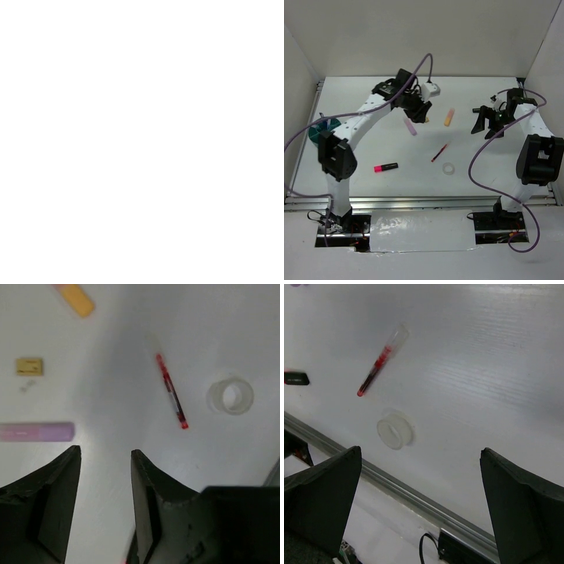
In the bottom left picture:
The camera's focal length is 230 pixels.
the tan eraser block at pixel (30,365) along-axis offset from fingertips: 17.3 cm
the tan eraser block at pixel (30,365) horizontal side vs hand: left
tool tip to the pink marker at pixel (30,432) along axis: 11.8 cm
